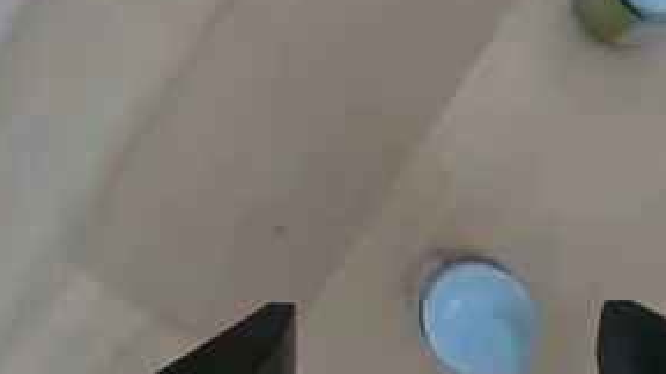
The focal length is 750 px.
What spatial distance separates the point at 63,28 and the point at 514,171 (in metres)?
0.10

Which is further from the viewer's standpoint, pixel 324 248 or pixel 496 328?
pixel 324 248

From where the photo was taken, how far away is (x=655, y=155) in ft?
0.49

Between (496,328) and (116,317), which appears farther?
(116,317)

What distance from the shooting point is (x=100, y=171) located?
153 millimetres

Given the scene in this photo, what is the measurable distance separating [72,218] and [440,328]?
0.08 m

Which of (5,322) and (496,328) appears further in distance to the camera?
(5,322)

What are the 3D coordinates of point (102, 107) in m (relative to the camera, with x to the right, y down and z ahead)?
(-0.045, -0.016, 0.153)

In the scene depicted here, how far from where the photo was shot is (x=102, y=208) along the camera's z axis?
6.02 inches

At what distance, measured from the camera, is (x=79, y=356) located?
0.15 metres

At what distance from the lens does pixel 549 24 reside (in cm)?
14.9

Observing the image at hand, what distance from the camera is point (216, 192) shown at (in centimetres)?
15.2

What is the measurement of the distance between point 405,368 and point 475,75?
0.06 meters

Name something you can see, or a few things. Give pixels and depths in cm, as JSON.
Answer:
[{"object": "white-capped bottle", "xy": [475, 317], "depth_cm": 11.9}]

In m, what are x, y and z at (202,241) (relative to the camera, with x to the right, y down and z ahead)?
(-0.026, 0.011, 0.152)

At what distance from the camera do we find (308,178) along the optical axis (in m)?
0.15

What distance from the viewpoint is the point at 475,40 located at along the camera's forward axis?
0.15m

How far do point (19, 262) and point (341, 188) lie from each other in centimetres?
6.6
